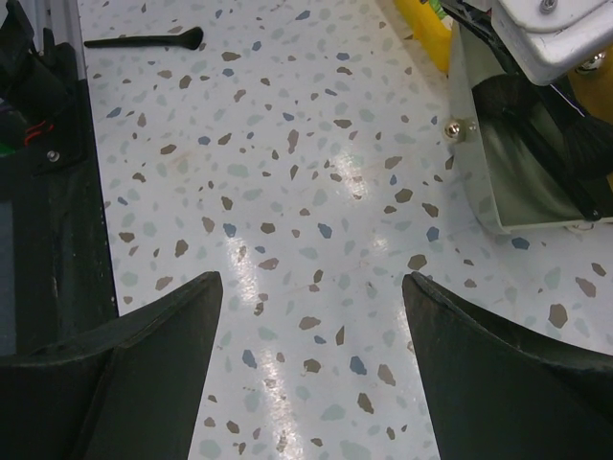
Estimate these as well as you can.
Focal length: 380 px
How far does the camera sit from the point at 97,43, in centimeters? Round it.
52cm.
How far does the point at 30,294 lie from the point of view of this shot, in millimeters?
410mm.
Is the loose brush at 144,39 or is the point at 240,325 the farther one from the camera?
The loose brush at 144,39.
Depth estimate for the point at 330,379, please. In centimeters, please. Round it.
34cm.
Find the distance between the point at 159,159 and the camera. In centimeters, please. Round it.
45cm.
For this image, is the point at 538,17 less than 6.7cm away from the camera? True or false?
False.
